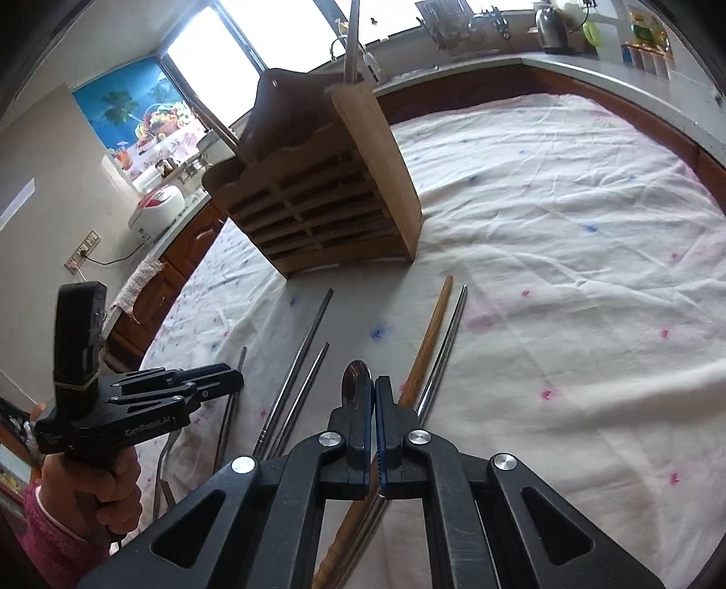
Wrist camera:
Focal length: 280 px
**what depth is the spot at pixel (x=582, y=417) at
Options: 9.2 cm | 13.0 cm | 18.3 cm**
9.2 cm

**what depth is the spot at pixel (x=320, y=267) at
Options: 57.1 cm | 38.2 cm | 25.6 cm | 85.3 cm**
25.6 cm

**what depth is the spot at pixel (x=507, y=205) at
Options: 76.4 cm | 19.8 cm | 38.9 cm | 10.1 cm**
19.8 cm

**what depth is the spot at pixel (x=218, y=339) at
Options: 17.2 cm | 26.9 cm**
26.9 cm

